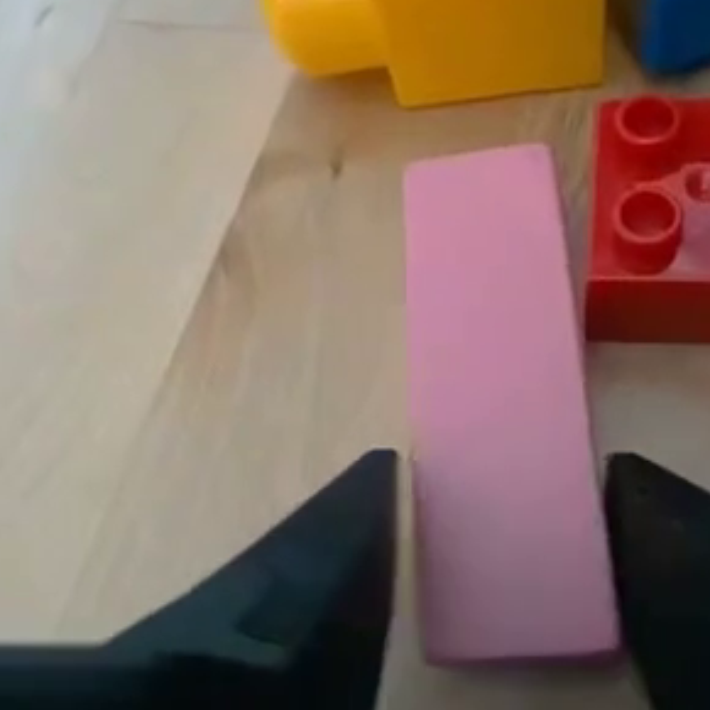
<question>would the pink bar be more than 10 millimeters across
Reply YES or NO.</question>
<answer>YES</answer>
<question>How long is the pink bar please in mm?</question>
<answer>around 73 millimeters</answer>
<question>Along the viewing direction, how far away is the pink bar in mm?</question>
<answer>around 100 millimeters</answer>
